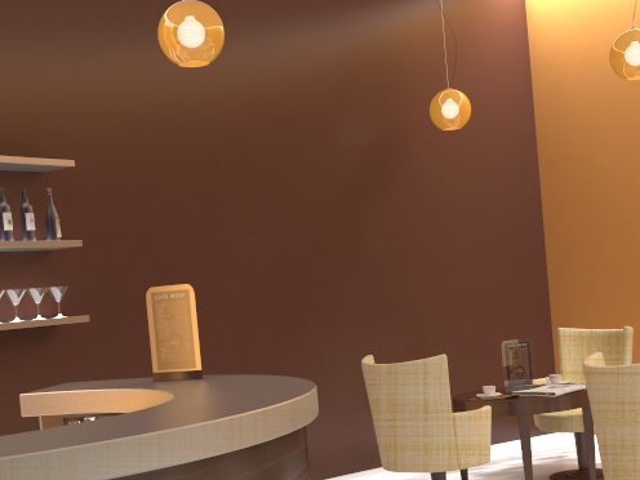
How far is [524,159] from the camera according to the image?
9300 millimetres

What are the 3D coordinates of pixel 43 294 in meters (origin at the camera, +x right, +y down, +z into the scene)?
(-1.51, 0.30, 6.31)

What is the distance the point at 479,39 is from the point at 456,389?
2.77 m

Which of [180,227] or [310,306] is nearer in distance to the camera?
[180,227]

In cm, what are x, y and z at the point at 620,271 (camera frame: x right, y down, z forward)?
(228, 24, 862)

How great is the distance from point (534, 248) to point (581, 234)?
1.48 ft

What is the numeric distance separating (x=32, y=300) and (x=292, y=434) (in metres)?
2.99

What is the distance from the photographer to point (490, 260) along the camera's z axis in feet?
29.7

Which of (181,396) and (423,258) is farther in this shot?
(423,258)

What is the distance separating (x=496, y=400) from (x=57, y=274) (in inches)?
106

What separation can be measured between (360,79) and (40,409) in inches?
169

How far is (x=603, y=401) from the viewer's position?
5.11 meters

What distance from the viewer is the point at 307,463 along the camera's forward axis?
3974 mm

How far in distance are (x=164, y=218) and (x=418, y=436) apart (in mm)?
2165

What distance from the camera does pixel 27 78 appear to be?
660 centimetres

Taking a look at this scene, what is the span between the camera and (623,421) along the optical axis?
197 inches

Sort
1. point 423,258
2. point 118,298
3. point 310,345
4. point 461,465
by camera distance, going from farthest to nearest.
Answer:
point 423,258
point 310,345
point 118,298
point 461,465

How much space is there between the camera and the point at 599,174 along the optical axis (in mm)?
8775

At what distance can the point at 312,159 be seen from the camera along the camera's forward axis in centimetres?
817

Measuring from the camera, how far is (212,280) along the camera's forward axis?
7513mm

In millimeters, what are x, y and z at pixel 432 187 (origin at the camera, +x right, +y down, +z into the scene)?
(866, -397, 8792)

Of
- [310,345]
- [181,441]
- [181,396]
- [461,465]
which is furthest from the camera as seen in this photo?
[310,345]

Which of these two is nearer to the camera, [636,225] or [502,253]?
[636,225]
